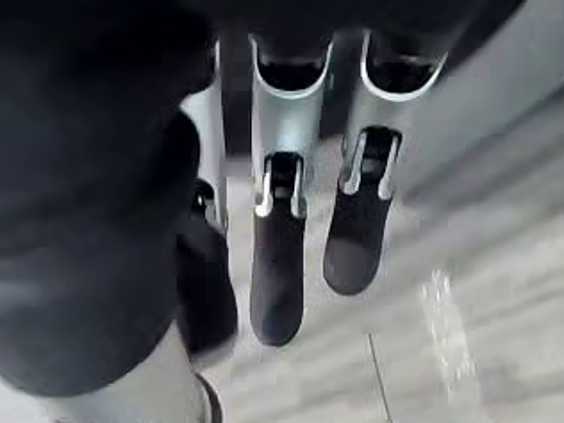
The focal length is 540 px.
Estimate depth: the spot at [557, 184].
It's roughly 633mm from the lens.

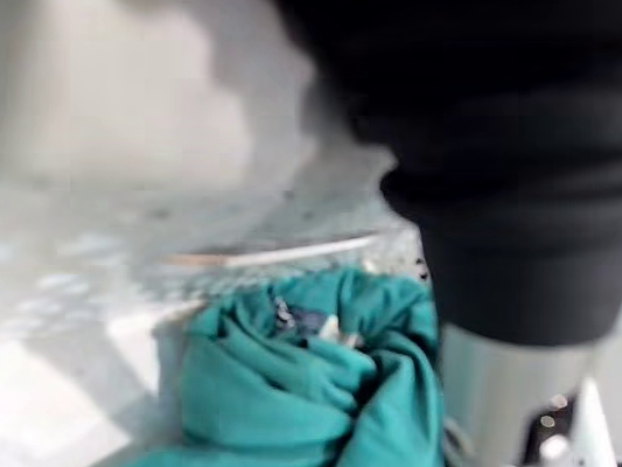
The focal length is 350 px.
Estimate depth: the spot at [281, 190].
It's roughly 75mm from the lens.

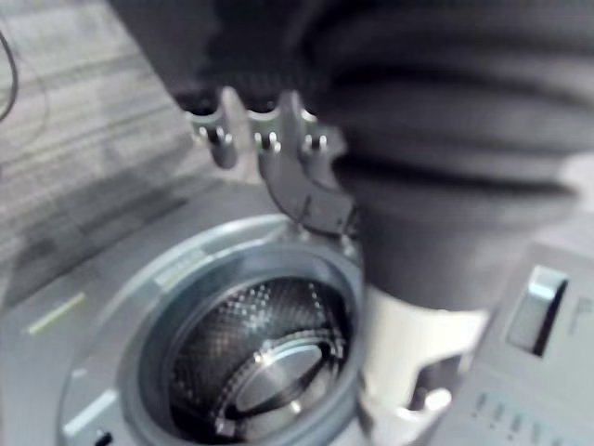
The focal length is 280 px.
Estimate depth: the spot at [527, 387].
It's roughly 204mm from the lens.

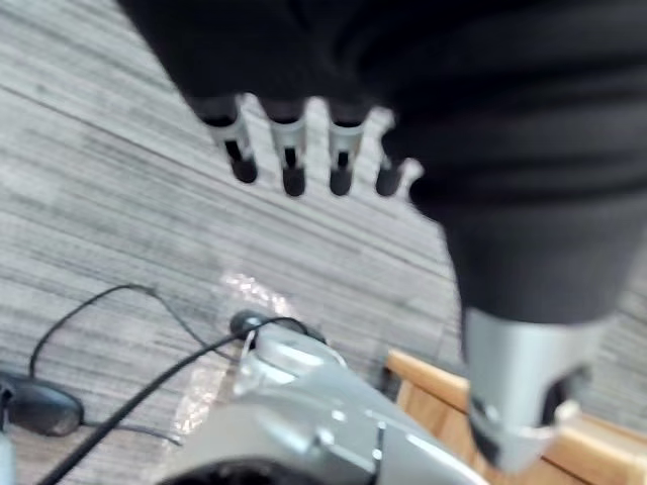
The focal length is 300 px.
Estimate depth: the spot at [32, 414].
It's roughly 431mm from the lens.

